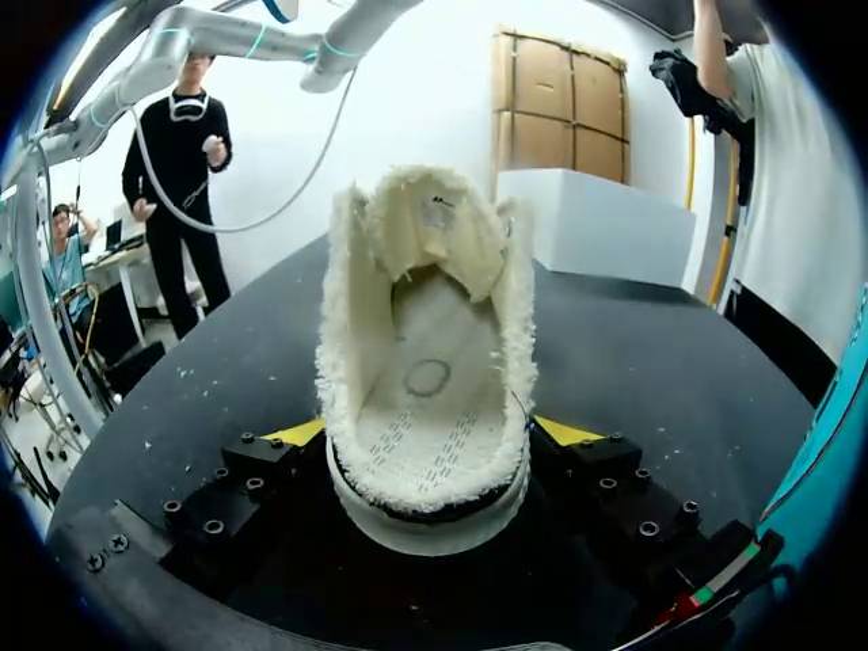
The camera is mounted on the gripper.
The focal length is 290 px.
The span of the shoe from edge to edge is 71 millimeters.
Straight-line distance, the shoe at (426, 372) to the insole at (429, 426): 39 millimeters.
Of the insole and the shoe, the one sitting further away is the shoe.
